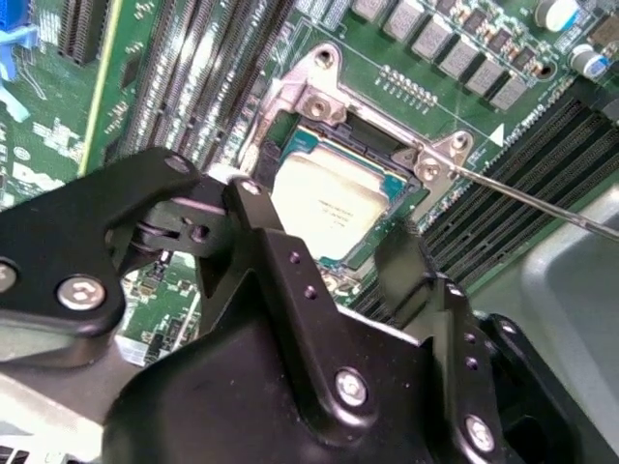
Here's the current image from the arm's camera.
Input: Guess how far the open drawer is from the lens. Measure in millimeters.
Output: The camera can't see the open drawer from here.
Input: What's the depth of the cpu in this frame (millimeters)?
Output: about 146 mm
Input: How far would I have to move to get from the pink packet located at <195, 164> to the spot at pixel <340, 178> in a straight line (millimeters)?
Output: I can't find the pink packet in this picture.
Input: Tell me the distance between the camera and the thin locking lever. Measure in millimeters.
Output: about 105 mm
